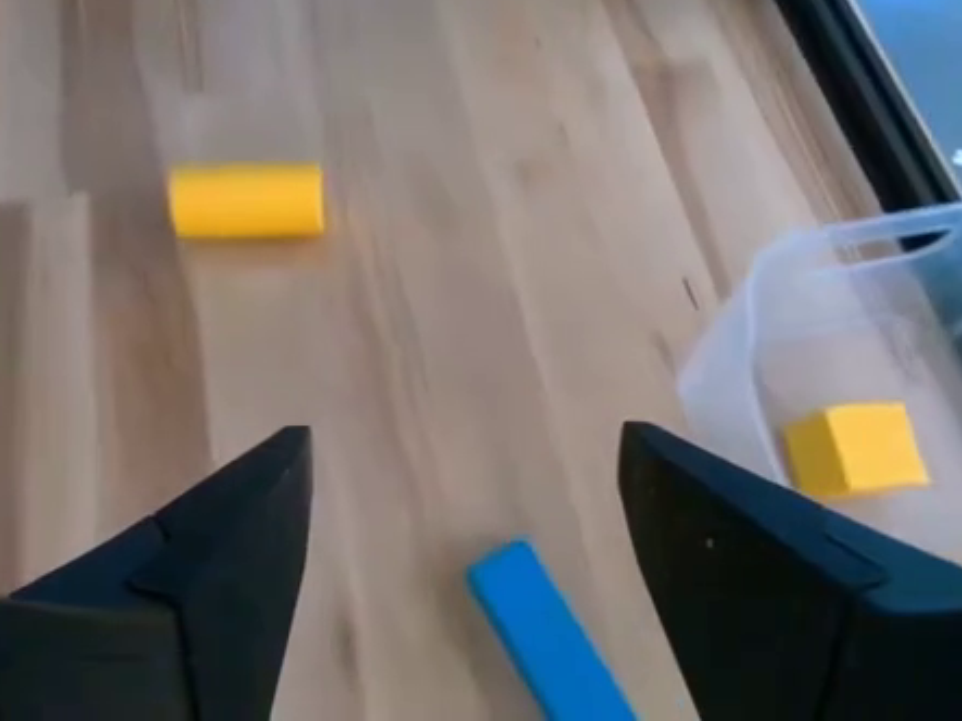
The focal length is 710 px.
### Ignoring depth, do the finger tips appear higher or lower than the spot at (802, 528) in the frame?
higher

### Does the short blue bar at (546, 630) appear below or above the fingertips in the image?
below

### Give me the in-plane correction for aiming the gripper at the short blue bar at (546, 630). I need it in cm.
right: 3.8 and down: 12.7

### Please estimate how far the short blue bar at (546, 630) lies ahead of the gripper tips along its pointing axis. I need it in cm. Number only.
9.7

